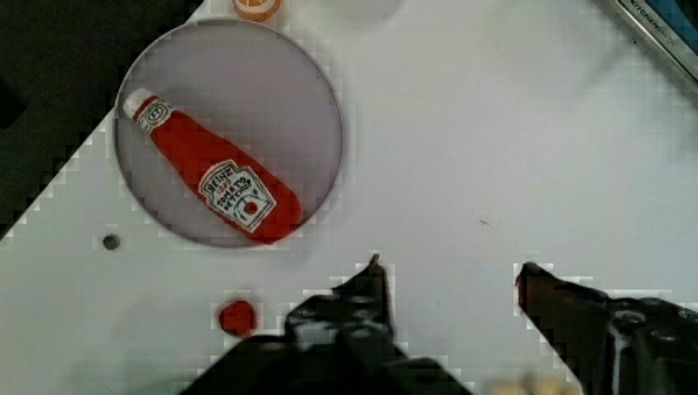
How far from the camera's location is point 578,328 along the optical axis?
0.133m

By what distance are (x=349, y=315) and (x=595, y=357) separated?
0.201ft

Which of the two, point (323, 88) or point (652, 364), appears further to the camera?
point (323, 88)

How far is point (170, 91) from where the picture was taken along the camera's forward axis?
0.540 metres

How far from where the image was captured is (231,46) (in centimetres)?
54.4

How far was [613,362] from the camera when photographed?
0.119 meters

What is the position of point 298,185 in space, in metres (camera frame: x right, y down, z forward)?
(-0.065, -0.009, 0.562)

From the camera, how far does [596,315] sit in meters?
0.127

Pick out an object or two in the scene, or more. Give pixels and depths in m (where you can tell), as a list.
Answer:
- ketchup bottle [218,180]: 0.509 m
- grey plate [229,130]
- small red fruit [237,316]: 0.566 m

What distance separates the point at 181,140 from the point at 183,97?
57 millimetres

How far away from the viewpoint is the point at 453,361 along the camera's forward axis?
1.882ft

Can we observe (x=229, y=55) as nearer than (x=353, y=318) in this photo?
No

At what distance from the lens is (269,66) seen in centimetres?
55.5

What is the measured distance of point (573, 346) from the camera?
5.35 inches

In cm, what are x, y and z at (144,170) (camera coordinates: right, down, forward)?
(-23.1, -2.5, 55.0)

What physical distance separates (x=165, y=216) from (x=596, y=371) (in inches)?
19.92

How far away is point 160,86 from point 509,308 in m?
0.453
